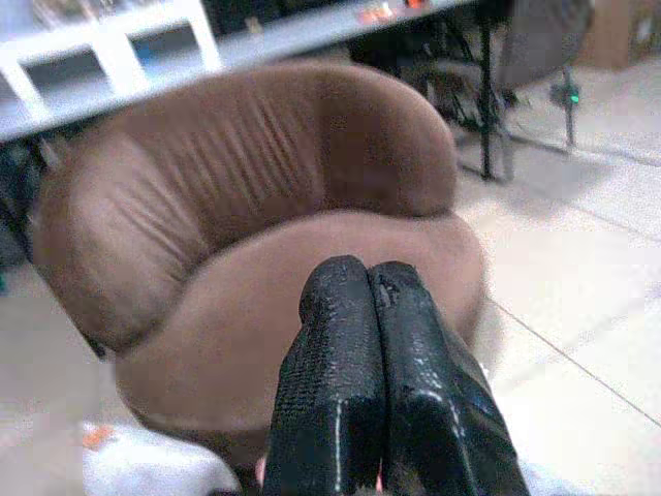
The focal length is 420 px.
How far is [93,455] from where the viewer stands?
63.5 cm

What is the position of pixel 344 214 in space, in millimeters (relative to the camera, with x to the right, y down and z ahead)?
(25, -84, 1030)

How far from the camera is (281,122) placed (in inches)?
38.56

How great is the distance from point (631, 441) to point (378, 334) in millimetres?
1044

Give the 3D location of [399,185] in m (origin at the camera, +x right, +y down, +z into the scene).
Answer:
(0.144, -0.141, 0.937)

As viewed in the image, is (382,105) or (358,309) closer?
(358,309)

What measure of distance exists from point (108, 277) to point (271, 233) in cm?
38.1

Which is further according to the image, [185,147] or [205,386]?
[185,147]

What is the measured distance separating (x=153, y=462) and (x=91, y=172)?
551 millimetres

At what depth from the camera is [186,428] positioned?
2.174 feet

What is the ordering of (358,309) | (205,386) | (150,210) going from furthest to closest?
(150,210), (205,386), (358,309)

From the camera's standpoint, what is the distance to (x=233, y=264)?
0.932 m

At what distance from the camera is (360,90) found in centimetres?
93.0

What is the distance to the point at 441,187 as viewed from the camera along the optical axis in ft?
2.991

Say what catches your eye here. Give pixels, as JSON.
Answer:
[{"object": "sofa seat", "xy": [258, 320]}]

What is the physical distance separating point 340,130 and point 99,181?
510 mm

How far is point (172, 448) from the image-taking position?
61.8 centimetres

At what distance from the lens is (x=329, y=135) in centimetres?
97.7
